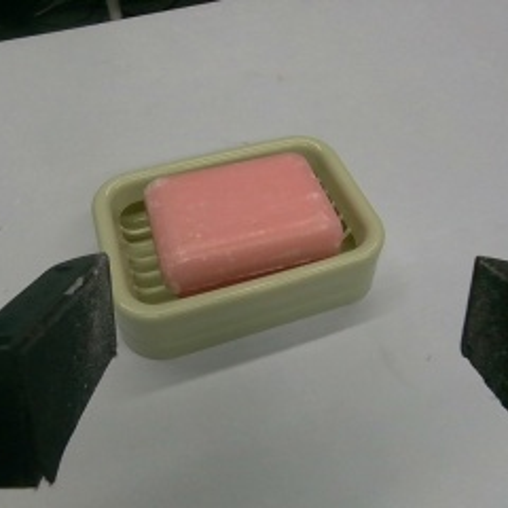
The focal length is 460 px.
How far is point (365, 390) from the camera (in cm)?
19.3
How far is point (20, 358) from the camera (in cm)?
6.4
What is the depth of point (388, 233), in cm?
24.3
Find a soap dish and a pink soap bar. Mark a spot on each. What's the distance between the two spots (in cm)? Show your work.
Soap dish: pixel (172, 324), depth ≈ 18.2 cm
Pink soap bar: pixel (244, 219), depth ≈ 18.8 cm
Gap in the image plane ≈ 5.1 cm
Depth gap = 18.8 − 18.2 = 0.6 cm
Total distance = √(gap in the image plane² + depth gap²) = √(5.1² + 0.6²) = 5.1 cm
